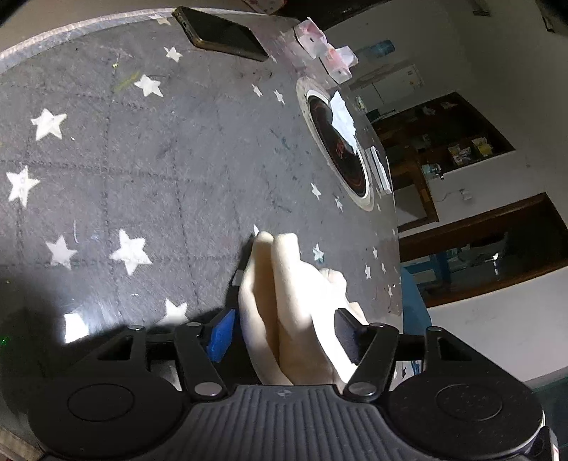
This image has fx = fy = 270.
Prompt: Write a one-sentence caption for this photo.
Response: A black gripper closes around a crumpled cream cloth on a dark table patterned with white stars.

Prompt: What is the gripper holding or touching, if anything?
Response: A crumpled cream cloth

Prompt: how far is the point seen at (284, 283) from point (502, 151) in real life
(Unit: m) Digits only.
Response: 3.631

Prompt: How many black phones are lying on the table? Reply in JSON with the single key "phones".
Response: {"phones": 1}

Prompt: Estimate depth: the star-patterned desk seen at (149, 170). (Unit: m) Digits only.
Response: 0.146

